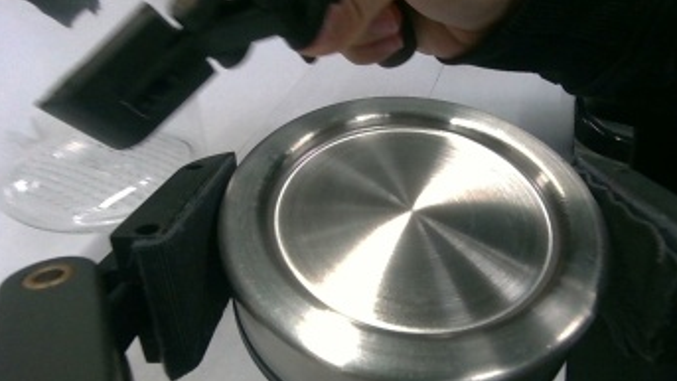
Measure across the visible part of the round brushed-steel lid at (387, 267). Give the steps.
Actual span ≈ 6.9 cm
Endpoints: (227, 267), (602, 267)
Apparent span = 602 - 227 = 375 px
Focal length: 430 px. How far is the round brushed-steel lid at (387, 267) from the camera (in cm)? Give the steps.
Distance from the camera = focal length × actual span / apparent span = 430 × 6.9 / 375 = 7.9 cm
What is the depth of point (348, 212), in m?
0.09
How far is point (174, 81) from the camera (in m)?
0.11
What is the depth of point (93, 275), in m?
0.07
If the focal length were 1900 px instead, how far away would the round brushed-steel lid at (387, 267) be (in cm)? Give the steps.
Distance from the camera = focal length × actual span / apparent span = 1900 × 6.9 / 375 = 35.0 cm
